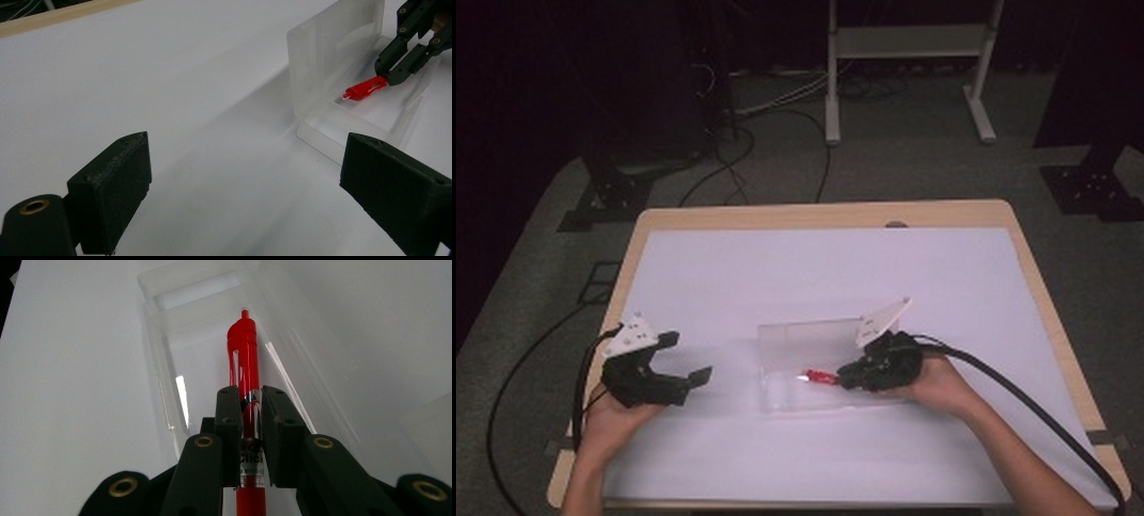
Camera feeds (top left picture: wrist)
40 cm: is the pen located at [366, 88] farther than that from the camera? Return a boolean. false
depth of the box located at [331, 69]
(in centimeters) around 23.2 cm
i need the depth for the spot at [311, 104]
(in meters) around 0.218 m
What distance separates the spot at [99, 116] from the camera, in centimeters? around 21.1 cm
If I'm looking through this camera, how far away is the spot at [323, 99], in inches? around 9.5 in
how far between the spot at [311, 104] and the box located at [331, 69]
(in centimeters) around 4.7 cm
